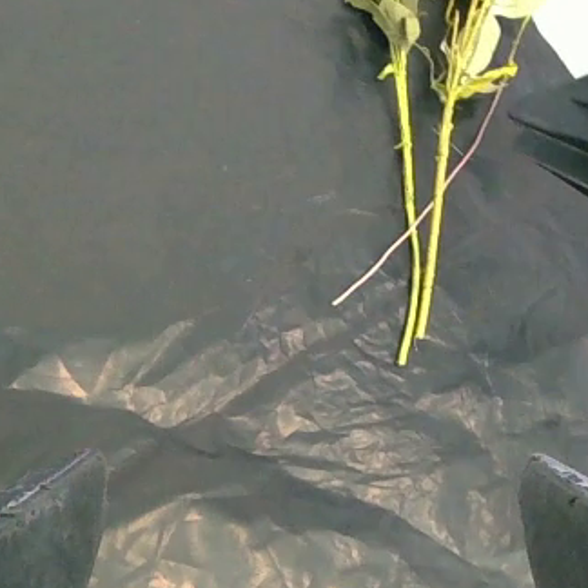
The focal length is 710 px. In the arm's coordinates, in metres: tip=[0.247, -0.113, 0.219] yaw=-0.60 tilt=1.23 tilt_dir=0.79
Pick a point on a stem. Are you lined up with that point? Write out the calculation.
Stem: at (396, 58)
Spot straight below the gripper: (106, 543)
Offset right in the picture ≈ 0.154 m
Offset up in the picture ≈ 0.325 m
Picture right, in the arm's axes = (cos(yaw), sin(yaw)) = (cos(-0.60), sin(-0.60)) = (0.825, -0.565)
Picture up, in the arm's axes = (-sin(yaw), cos(yaw)) = (0.565, 0.825)
Move = offset right * picture right + offset up * picture up = 0.154 * (0.825, -0.565) + 0.325 * (0.565, 0.825) = (0.311, 0.181) m
Goal = tip + move = (0.247, -0.113) + (0.311, 0.181) = (0.558, 0.068) m
Length of the move = sqrt(0.311^2 + 0.181^2) = 0.360 m
Lined up (within 0.02 m)? 0.360 >= 0.02, so no
